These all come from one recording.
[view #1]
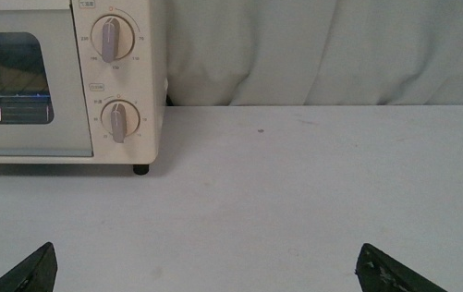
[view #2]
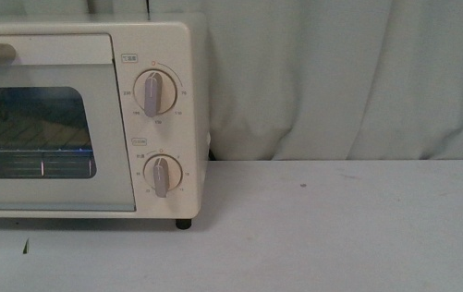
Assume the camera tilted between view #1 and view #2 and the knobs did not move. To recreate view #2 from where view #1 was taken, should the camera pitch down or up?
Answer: Up
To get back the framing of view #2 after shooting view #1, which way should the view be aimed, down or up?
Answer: Up
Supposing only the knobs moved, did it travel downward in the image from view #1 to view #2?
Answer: Yes
